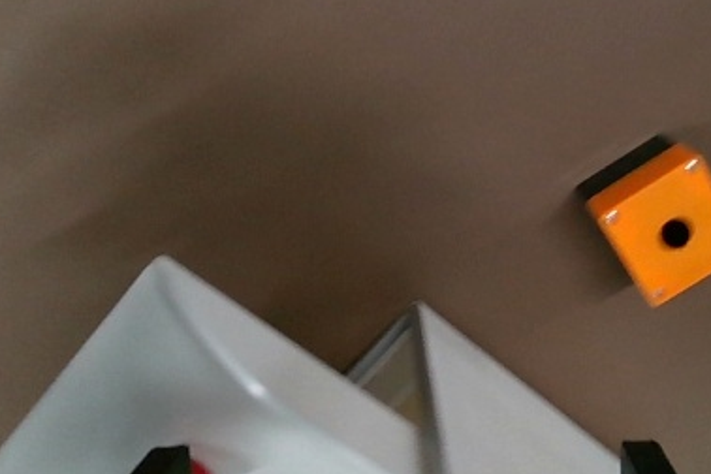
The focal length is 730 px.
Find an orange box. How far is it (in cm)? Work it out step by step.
Location: (659, 205)
Endpoints: (628, 155), (702, 277)
Size in the image = sqrt((702 - 628)^2 + (277 - 155)^2) = 143 px
Actual size: about 9.7 cm
Distance = focal length * actual size / size in the image = 730 * 9.7 / 143 = 49.5 cm
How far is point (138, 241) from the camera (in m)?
0.501
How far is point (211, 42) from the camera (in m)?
0.465
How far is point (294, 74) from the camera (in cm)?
47.6
